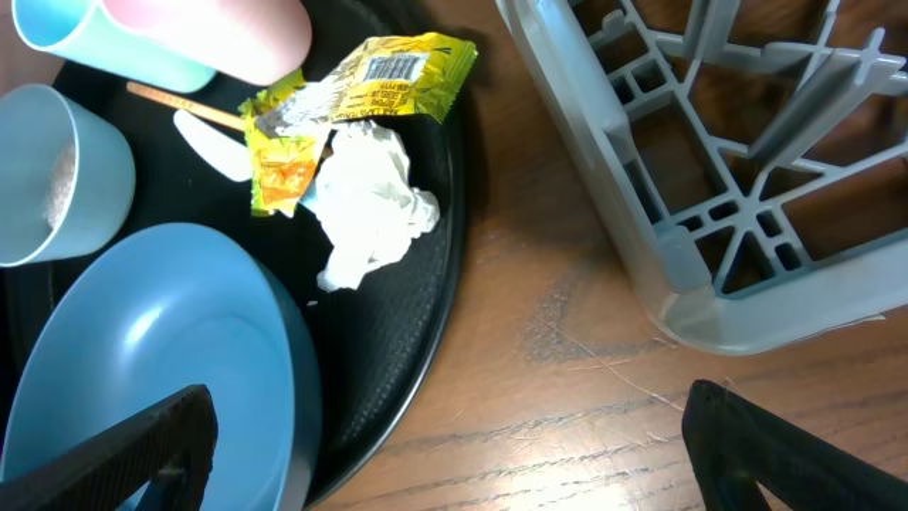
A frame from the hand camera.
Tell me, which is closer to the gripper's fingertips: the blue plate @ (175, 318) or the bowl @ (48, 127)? blue plate
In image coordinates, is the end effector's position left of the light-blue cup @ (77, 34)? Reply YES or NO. NO.
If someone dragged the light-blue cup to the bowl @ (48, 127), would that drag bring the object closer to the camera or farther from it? farther
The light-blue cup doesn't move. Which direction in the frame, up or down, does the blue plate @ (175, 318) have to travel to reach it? up
